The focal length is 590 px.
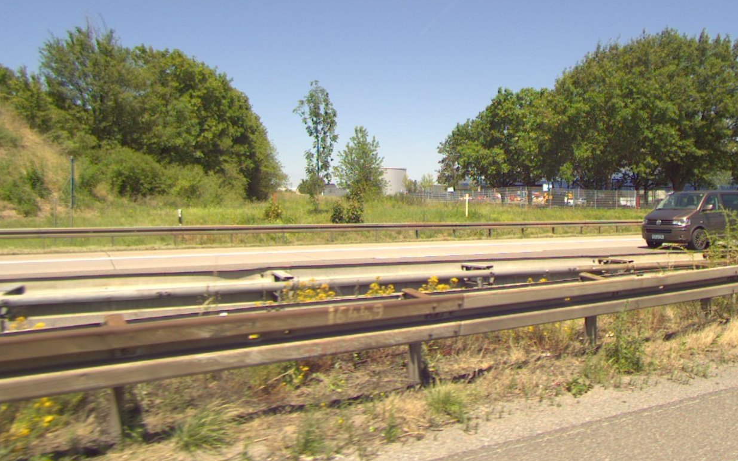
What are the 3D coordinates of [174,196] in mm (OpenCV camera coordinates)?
(-11288, -1984, 35357)

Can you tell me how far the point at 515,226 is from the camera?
32266mm

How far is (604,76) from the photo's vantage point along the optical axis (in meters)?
50.2

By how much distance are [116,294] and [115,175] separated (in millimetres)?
31694

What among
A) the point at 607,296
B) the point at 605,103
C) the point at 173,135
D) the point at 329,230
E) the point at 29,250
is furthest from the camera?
the point at 605,103

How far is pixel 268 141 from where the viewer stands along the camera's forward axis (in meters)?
79.3

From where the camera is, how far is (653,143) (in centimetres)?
5108

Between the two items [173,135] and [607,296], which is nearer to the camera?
[607,296]

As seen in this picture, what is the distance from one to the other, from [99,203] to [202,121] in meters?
21.0

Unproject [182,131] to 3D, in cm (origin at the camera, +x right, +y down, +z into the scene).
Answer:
(-1290, -666, 4179)

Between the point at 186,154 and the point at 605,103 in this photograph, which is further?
the point at 605,103

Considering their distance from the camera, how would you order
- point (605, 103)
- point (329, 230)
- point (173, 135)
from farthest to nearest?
point (605, 103)
point (173, 135)
point (329, 230)

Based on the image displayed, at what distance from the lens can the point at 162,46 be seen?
1851 inches

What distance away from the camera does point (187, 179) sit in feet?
118

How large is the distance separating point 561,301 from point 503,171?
72.2 meters

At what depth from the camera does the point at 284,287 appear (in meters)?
4.88

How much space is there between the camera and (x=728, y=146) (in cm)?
5773

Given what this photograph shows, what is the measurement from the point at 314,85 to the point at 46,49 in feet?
57.5

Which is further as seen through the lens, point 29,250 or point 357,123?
point 357,123

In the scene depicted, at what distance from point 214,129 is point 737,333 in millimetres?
44612

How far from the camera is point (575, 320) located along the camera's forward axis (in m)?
5.44

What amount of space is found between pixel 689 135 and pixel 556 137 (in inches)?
505

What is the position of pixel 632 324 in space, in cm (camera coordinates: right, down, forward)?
(225, 77, 492)
